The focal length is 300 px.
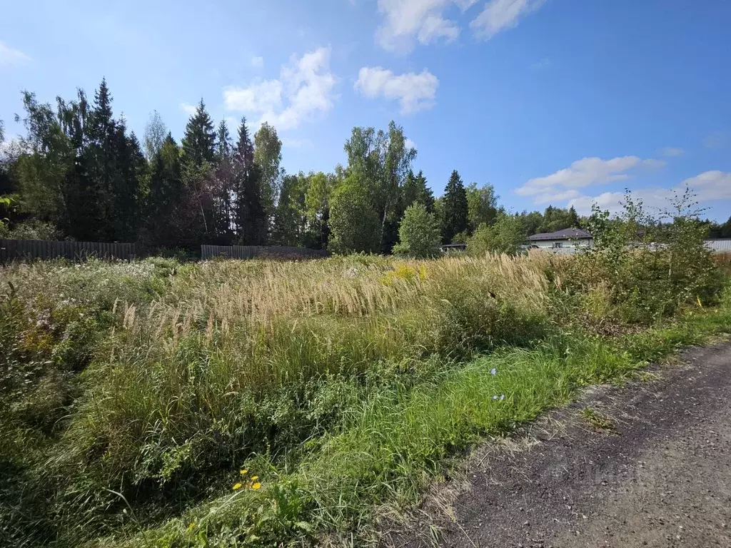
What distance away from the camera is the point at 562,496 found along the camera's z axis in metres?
1.81

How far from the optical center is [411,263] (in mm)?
9820

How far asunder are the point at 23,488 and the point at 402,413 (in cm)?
274

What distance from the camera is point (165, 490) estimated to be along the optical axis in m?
2.29

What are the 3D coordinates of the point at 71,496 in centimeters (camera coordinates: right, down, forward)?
(-209, 159, 212)

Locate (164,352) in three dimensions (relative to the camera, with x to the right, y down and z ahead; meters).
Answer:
(-2.04, 0.80, 3.04)

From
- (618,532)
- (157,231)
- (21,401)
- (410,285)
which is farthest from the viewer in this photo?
(157,231)

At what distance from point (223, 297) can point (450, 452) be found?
3.77 metres

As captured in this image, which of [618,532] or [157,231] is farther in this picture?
[157,231]

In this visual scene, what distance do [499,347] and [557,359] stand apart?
667 mm

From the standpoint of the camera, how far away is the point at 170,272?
9.13 meters

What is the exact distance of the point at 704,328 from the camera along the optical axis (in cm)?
510

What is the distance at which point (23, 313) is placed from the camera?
3.90 metres

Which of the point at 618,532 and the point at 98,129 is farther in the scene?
the point at 98,129

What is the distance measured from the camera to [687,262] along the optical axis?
293 inches

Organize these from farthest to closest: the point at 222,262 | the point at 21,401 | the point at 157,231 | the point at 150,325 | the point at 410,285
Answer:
the point at 157,231 → the point at 222,262 → the point at 410,285 → the point at 150,325 → the point at 21,401

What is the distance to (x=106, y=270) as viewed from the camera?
7.66 m

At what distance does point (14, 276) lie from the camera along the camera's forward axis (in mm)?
5629

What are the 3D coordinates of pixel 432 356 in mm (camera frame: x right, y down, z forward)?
(813, 1004, 3641)

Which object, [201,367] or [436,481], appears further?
[201,367]

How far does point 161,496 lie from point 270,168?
4071 cm

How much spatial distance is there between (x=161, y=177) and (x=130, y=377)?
107 ft

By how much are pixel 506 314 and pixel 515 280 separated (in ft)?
7.58
